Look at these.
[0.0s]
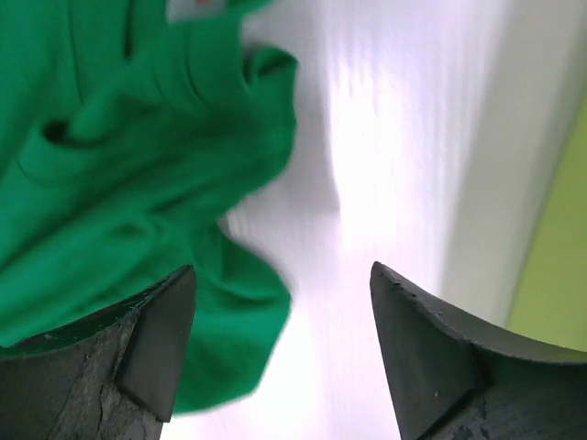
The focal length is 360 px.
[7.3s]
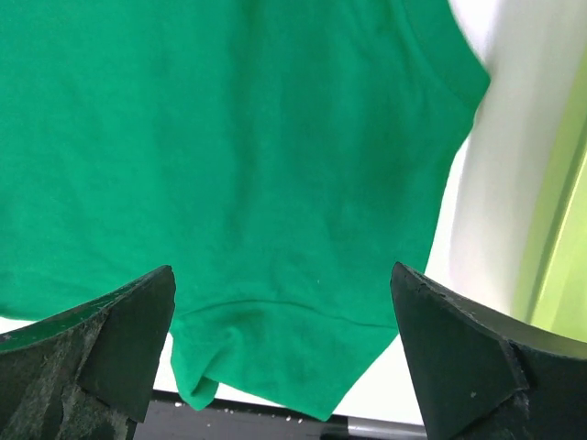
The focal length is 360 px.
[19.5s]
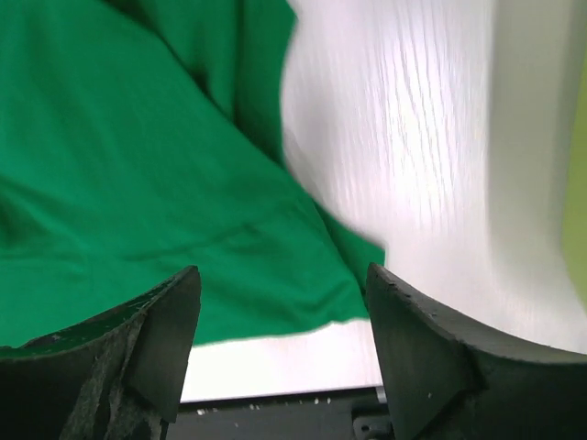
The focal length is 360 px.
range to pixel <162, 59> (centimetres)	18.5
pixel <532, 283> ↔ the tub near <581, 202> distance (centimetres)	6.1
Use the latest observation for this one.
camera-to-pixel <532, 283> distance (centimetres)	23.3
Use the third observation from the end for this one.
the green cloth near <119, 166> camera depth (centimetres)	15.9
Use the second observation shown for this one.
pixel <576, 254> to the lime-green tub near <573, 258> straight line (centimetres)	0.3
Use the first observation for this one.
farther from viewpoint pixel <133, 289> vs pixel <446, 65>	pixel <133, 289>
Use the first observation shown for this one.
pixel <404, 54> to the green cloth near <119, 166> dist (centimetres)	13.3
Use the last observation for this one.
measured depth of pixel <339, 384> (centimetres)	28.2
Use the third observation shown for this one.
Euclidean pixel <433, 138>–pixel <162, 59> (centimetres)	15.1
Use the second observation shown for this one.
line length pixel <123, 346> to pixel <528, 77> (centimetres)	22.2
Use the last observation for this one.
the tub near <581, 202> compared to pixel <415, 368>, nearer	pixel <415, 368>
